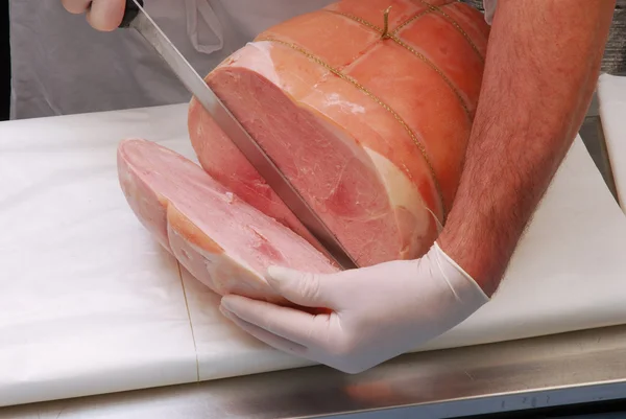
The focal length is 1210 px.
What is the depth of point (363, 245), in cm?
93.1
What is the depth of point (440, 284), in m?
0.85
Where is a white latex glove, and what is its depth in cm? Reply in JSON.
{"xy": [360, 310], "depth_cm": 85.9}
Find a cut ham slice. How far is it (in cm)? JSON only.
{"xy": [208, 223], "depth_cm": 90.6}
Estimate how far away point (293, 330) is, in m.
0.87
